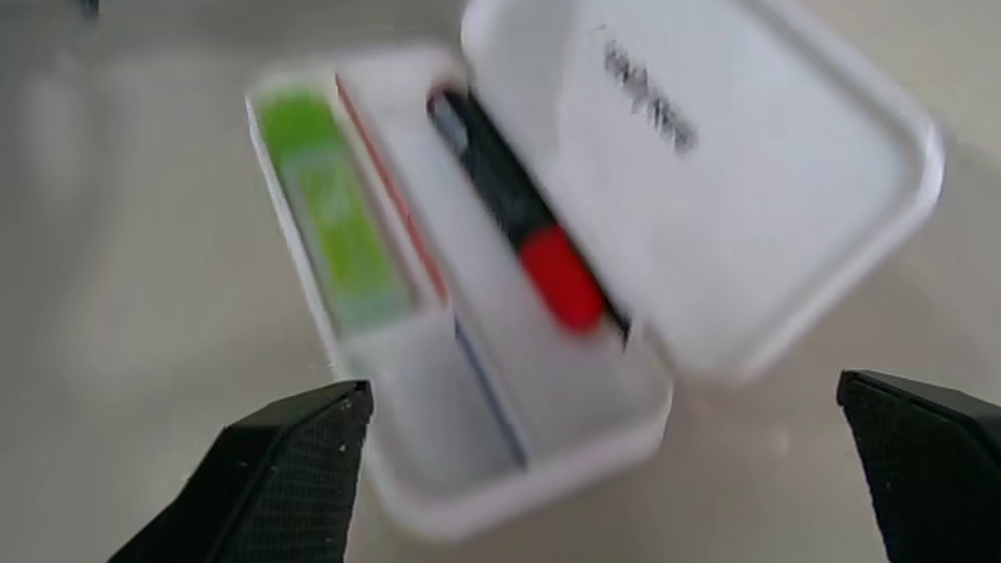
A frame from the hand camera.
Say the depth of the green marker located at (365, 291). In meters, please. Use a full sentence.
The estimated depth of the green marker located at (365, 291) from the camera is 0.23 meters.
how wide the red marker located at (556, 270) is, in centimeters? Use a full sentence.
The span of the red marker located at (556, 270) from edge to edge is 2 centimeters.
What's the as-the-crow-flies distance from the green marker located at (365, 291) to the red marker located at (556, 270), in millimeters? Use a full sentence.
The real-world distance between the green marker located at (365, 291) and the red marker located at (556, 270) is approximately 64 millimeters.
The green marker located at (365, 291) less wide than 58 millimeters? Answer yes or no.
yes
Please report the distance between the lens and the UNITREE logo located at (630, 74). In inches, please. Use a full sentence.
The UNITREE logo located at (630, 74) appears at a camera distance of 9 inches.
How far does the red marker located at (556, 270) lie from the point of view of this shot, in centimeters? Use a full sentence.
Measured from the camera, the red marker located at (556, 270) is 22 centimeters away.
